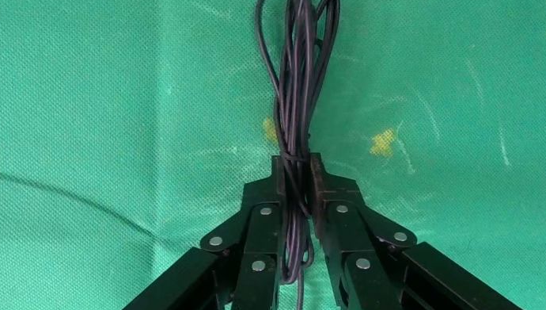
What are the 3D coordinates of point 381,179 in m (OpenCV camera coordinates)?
(0.055, 0.012, 0.173)

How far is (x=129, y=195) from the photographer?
158mm

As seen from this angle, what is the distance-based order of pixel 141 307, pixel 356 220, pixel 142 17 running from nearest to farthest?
pixel 141 307 → pixel 356 220 → pixel 142 17

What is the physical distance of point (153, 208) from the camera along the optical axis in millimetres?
160

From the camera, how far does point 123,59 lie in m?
0.149

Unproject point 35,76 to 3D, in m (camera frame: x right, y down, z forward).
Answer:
(-0.100, -0.033, 0.145)

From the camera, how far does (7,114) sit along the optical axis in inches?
5.74

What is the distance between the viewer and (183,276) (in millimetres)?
85

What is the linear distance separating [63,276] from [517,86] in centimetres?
24.3

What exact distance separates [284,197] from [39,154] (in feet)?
0.363

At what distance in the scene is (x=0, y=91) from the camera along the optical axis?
5.68 inches

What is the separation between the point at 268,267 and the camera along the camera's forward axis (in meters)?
0.087

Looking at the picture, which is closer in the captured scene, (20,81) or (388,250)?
(388,250)

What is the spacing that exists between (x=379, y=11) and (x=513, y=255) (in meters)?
0.154

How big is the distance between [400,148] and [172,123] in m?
0.111

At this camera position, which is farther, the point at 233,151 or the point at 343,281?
the point at 233,151

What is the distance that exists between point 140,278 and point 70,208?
4.6cm

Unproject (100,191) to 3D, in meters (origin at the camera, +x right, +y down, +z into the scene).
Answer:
(-0.078, 0.017, 0.156)

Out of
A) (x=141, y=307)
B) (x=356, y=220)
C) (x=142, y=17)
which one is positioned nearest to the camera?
(x=141, y=307)

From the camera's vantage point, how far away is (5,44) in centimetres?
14.2

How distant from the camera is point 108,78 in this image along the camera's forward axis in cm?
14.9

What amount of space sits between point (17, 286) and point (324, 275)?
0.146 metres
